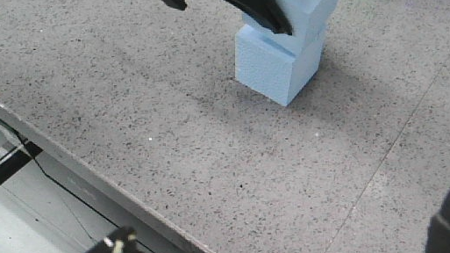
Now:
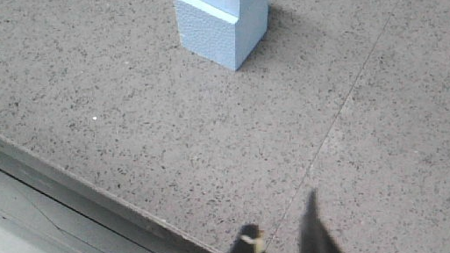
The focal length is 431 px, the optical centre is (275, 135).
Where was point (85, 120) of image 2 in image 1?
[141, 140]
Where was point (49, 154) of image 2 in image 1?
[105, 169]
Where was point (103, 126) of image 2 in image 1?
[157, 148]
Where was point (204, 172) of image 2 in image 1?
[248, 202]
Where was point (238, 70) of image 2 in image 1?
[288, 106]
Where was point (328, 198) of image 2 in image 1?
[369, 242]
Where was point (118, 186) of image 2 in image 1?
[166, 207]
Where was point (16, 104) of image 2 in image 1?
[79, 118]
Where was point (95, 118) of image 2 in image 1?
[150, 139]
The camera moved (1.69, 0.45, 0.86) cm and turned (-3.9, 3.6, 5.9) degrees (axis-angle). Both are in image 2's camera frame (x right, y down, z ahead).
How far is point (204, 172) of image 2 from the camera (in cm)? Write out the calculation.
In image 1: (248, 202)
Lens distortion: small
Without the rotation = (248, 202) rotated by (3.9, -3.6, -5.9) degrees = (227, 176)
Parallax in x = 227 - 204 = 23 px
Pixels from centre = 227 - 275 = -48 px
Depth = (focal length * move right - pixels from centre * move ahead) / parallax = (431 * 1.69 - (-48) * 0.86) / 23 = (728.39 - (-41.28)) / 23 = 769.67 / 23 = 33.5 cm
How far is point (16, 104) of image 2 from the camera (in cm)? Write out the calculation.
In image 1: (79, 118)
Lens distortion: small
Without the rotation = (79, 118) rotated by (3.9, -3.6, -5.9) degrees = (42, 110)
Parallax in x = 42 - 16 = 26 px
Pixels from centre = 42 - 275 = -233 px
Depth = (focal length * move right - pixels from centre * move ahead) / parallax = (431 * 1.69 - (-233) * 0.86) / 26 = (728.39 - (-200.38)) / 26 = 928.77 / 26 = 35.7 cm
